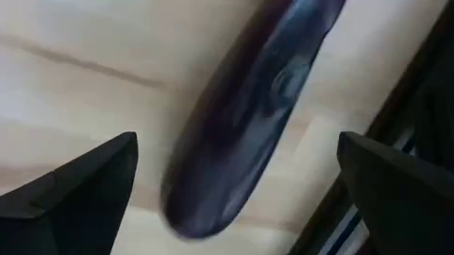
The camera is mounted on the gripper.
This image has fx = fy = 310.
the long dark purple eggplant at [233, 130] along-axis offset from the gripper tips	1.0in
